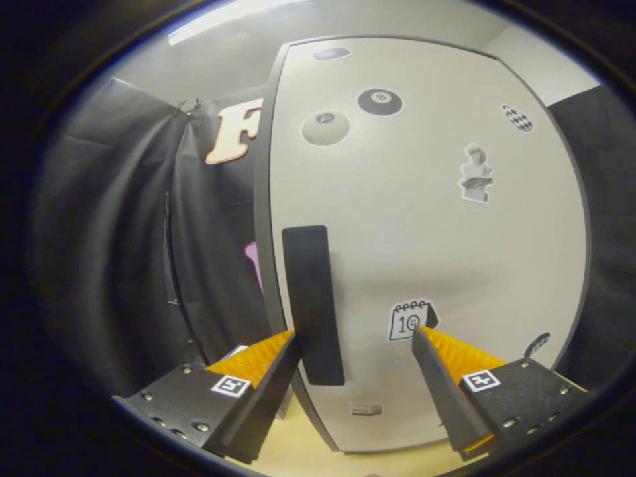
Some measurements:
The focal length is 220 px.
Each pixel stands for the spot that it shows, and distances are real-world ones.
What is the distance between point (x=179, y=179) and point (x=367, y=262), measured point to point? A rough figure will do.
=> 90 centimetres.
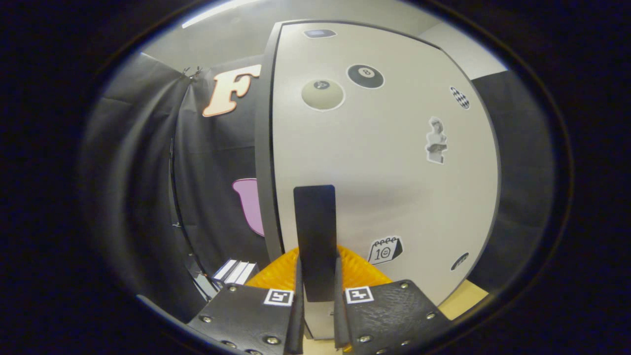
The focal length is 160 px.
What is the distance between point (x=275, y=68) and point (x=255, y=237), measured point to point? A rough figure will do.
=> 67 centimetres.
